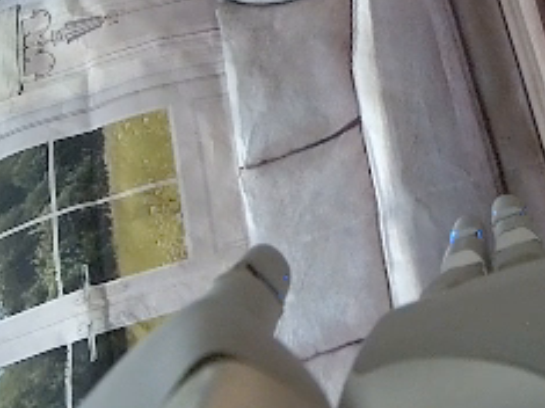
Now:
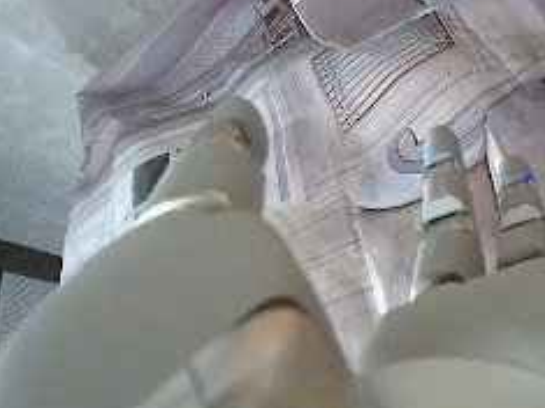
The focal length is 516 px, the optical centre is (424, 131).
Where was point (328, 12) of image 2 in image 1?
out of view
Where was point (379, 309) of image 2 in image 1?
[230, 98]
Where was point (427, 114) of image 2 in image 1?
out of view
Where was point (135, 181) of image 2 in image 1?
out of view
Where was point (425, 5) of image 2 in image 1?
out of view
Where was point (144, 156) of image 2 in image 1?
out of view
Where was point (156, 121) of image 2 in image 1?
out of view
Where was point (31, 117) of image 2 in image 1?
out of view
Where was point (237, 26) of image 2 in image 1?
out of view
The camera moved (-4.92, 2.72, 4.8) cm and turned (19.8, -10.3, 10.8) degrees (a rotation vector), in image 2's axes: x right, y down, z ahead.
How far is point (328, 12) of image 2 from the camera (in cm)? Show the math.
Match in image 1: out of view, so can't triangulate
Depth by eye ≈ 79.6 cm
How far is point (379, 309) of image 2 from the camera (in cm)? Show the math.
Match in image 1: (230, 98)
Lens distortion: small, but non-square pixels can throw off triangulation
Depth by eye ≈ 52.1 cm
